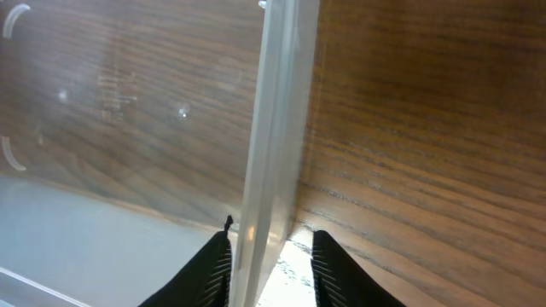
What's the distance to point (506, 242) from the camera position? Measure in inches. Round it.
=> 5 inches
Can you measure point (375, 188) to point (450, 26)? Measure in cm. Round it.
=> 9 centimetres
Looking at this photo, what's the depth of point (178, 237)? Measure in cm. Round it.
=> 20 centimetres
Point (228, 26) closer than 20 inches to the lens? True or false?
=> True
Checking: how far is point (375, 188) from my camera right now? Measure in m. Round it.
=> 0.16 metres
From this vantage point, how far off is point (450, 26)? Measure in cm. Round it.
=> 14 centimetres
